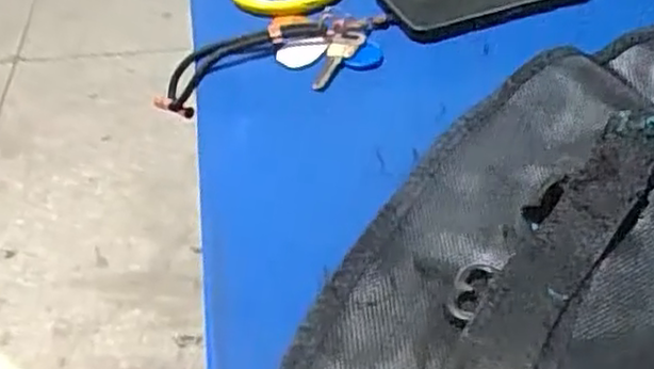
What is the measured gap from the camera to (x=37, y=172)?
162.3 centimetres

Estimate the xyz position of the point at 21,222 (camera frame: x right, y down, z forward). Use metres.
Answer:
(-0.591, 0.074, 1.533)

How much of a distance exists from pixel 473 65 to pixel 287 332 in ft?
0.841

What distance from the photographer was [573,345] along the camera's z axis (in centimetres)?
35.2

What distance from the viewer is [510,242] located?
400 millimetres

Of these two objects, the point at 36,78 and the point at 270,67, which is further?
the point at 36,78

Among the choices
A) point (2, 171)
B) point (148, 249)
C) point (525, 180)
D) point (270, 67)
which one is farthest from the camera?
point (2, 171)

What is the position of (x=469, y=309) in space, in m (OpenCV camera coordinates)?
(0.071, 0.063, 0.371)

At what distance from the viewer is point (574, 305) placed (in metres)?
0.367

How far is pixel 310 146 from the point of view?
484mm

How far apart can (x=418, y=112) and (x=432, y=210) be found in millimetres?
96

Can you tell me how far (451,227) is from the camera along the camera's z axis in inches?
16.30

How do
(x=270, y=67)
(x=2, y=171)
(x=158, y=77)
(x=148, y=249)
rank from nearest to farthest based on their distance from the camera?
(x=270, y=67)
(x=148, y=249)
(x=2, y=171)
(x=158, y=77)

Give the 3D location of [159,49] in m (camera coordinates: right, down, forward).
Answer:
(-0.419, -0.340, 1.939)

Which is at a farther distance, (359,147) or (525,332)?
(359,147)

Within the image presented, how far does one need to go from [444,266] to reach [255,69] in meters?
0.220

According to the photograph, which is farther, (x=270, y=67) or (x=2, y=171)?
(x=2, y=171)

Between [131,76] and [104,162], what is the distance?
311 millimetres

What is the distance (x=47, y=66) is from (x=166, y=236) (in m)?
0.687

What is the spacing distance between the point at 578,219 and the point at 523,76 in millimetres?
139

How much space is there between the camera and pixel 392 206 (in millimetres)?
432

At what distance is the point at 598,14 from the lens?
1.922 feet

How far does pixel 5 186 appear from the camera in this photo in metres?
1.603
